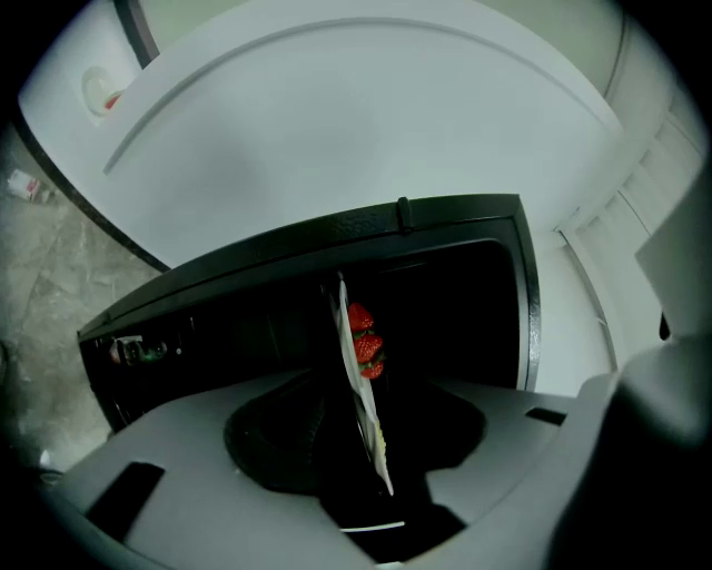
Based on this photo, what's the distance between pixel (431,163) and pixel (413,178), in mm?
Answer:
72 mm
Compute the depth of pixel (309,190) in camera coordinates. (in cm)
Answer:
44.6 cm
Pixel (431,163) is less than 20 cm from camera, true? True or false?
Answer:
false
